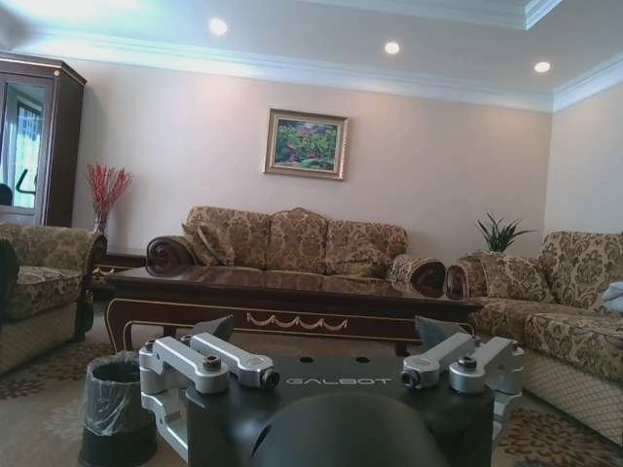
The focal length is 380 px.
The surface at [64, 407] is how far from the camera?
about 1.46 m
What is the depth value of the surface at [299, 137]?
about 3.74 m
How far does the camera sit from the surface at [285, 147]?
about 3.74 m
